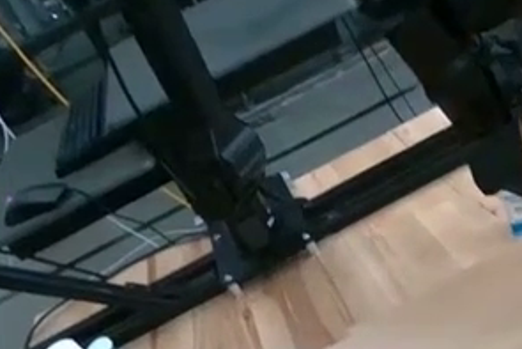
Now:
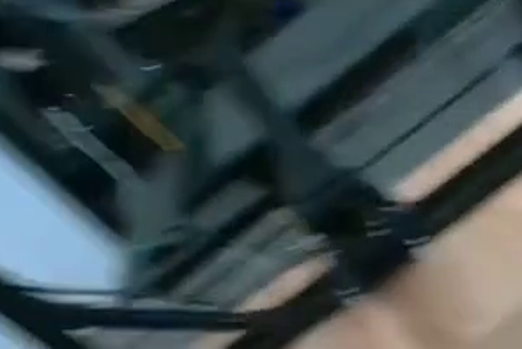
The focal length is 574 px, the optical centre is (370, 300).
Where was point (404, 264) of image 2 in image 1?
[292, 259]
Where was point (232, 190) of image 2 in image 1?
[122, 158]
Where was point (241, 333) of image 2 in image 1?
[103, 308]
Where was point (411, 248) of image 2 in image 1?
[307, 243]
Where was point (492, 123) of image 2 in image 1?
[398, 135]
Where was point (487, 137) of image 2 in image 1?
[391, 148]
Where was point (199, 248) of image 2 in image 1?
[75, 214]
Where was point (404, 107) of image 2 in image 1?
[318, 110]
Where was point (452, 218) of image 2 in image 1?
[346, 221]
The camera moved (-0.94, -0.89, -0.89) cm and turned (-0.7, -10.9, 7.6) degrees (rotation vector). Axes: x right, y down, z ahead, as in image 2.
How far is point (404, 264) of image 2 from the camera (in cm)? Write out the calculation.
In image 1: (292, 259)
Lens distortion: small
Corrected for the turn = (292, 259) rotated by (0.7, 10.9, -7.6) degrees = (396, 256)
Parallax in x = 396 - 404 = -8 px, too small to triangulate
Estimated depth ≈ 72.3 cm
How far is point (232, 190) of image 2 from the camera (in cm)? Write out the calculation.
In image 1: (122, 158)
Lens distortion: small
Corrected for the turn = (122, 158) rotated by (0.7, 10.9, -7.6) degrees = (227, 185)
Parallax in x = 227 - 232 = -5 px, too small to triangulate
Estimated depth ≈ 111.7 cm
